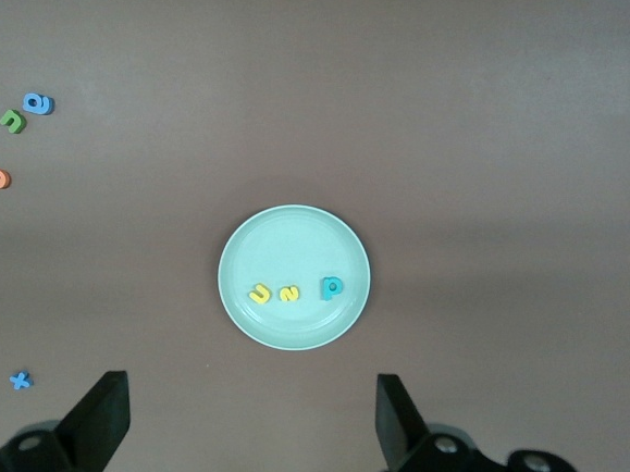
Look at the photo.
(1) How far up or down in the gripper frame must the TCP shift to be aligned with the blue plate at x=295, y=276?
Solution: down: 5.1 centimeters
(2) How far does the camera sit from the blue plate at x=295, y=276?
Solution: roughly 57.1 centimeters
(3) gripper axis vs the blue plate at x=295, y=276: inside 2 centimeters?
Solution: no
